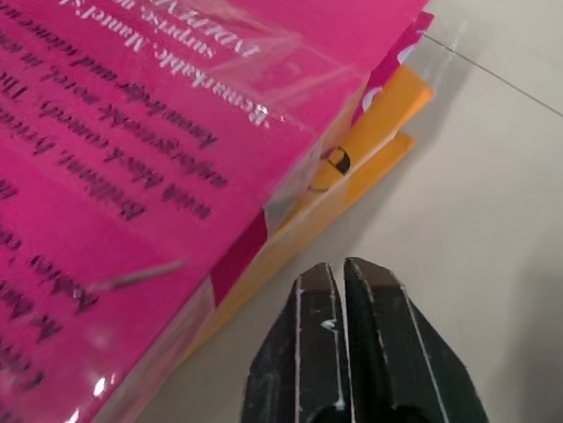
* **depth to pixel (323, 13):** 12.6 centimeters.
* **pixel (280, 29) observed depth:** 12.2 centimeters.
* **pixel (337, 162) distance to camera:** 14.0 centimeters.
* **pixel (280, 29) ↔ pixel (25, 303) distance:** 9.2 centimeters.
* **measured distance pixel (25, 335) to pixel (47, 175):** 3.6 centimeters.
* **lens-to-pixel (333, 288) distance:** 8.1 centimeters.
